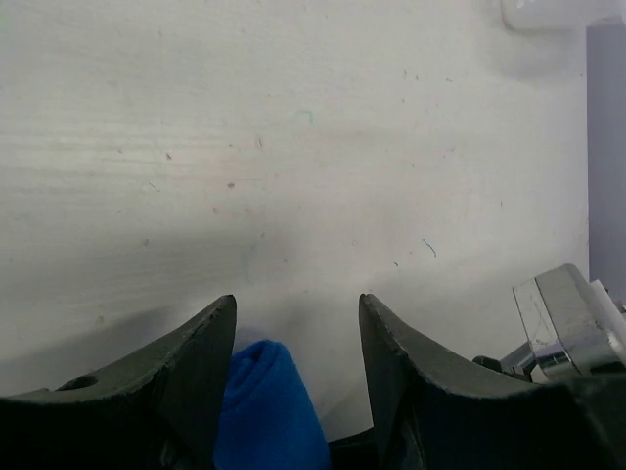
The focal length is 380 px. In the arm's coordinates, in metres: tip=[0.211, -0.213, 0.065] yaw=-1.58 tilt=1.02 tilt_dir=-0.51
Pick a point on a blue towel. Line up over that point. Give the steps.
Blue towel: at (270, 430)
Going straight down, the gripper lands at: (230, 286)
Error right in the image: about 0.002 m
Error up in the image: about -0.061 m
Image right, in the arm's axes = (cos(yaw), sin(yaw)) = (cos(-1.58), sin(-1.58)) = (-0.009, -1.000)
Image up, in the arm's axes = (-sin(yaw), cos(yaw)) = (1.000, -0.009)
Move = error right * image right + error up * image up = 0.002 * (-0.009, -1.000) + (-0.061) * (1.000, -0.009) = (-0.061, -0.001) m
Target = tip + move = (0.211, -0.213) + (-0.061, -0.001) = (0.150, -0.214) m
Length of the move = sqrt((-0.061)^2 + (-0.001)^2) = 0.061 m
Already lined up (within 0.02 m)? 0.061 >= 0.02, so no
